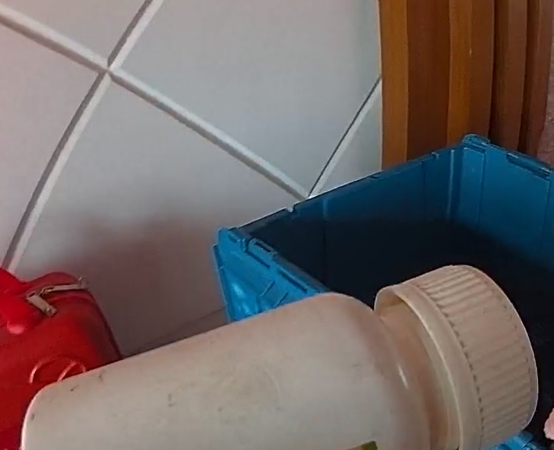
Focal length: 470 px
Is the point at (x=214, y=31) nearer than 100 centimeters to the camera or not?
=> yes
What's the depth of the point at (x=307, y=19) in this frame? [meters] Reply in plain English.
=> The z-distance from the camera to the point at (x=307, y=19) is 0.700 meters.
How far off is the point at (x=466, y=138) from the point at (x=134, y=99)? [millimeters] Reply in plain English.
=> Going straight from the point at (x=134, y=99) to the point at (x=466, y=138) covers 450 millimeters.
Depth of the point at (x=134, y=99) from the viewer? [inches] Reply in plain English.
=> The range from the camera to the point at (x=134, y=99) is 23.1 inches.
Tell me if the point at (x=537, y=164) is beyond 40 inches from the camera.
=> no
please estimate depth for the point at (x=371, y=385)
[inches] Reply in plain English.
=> Along the camera's viewing axis, the point at (x=371, y=385) is 3.2 inches out.
